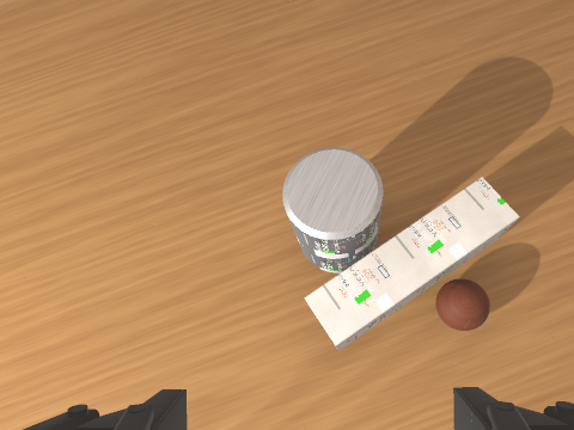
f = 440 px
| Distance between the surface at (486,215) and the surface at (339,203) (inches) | 5.0 inches |
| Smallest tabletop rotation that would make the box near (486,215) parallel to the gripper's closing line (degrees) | 33° |
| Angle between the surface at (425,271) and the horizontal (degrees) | 1° |
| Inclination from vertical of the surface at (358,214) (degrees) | 89° |
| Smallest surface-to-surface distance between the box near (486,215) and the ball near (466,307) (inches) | 0.3 inches |
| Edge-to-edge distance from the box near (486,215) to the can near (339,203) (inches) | 0.2 inches |
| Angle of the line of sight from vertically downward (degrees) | 23° |
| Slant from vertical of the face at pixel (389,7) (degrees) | 90° |
